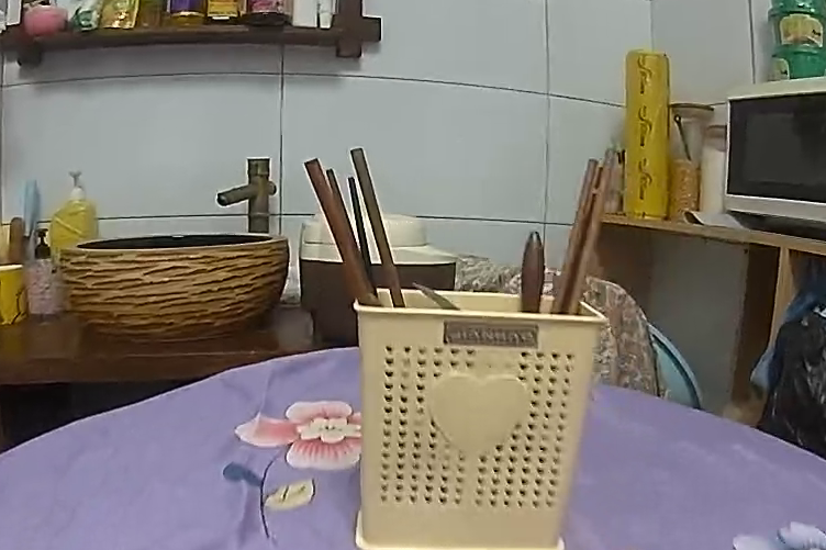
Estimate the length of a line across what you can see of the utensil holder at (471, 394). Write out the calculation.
Actual span ≈ 12.9 cm
Opposite edges: (362, 424), (582, 426)
Apparent span = √((582 - 362)² + (426 - 424)²) = 220 px
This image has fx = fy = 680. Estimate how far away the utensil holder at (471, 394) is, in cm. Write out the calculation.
Distance from the camera = focal length · actual span / apparent span = 680 · 12.9 / 220 = 39.9 cm
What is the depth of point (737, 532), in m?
0.407
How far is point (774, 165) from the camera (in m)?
0.936
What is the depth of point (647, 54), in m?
1.168
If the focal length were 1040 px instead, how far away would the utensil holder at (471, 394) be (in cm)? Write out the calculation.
Distance from the camera = focal length · actual span / apparent span = 1040 · 12.9 / 220 = 61.0 cm
